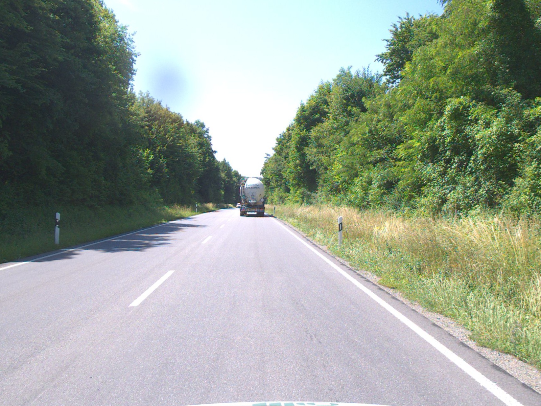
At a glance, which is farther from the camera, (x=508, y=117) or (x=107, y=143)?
(x=107, y=143)

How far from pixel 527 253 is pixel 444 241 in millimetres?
2283

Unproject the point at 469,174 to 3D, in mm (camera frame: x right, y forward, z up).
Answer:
(7294, 20017, 987)

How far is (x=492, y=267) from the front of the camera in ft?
29.1

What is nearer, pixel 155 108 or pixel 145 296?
pixel 145 296

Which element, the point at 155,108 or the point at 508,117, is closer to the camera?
the point at 508,117

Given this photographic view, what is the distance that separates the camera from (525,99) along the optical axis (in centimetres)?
1914

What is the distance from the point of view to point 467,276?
9.36 m

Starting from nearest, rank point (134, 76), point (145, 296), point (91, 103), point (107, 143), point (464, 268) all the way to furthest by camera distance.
point (145, 296) → point (464, 268) → point (91, 103) → point (134, 76) → point (107, 143)

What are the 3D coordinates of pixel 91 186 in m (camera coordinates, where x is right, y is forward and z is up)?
(-11.81, 36.02, 1.01)

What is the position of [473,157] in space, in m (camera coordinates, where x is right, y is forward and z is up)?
(6.73, 18.15, 1.44)

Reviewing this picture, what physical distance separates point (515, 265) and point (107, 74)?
26626mm

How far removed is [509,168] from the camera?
17293mm

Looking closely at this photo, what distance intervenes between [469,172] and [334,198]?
30575mm

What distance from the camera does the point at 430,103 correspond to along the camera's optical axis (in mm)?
22230

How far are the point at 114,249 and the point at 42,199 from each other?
43.2 ft

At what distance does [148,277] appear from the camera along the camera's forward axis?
434 inches

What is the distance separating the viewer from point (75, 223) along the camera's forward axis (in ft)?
92.4

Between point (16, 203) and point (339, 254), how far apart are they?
650 inches

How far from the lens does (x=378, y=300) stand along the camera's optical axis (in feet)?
28.1

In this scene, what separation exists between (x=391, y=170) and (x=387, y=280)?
60.3 feet

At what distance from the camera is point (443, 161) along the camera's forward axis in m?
21.6

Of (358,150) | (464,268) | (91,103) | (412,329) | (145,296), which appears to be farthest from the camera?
(358,150)
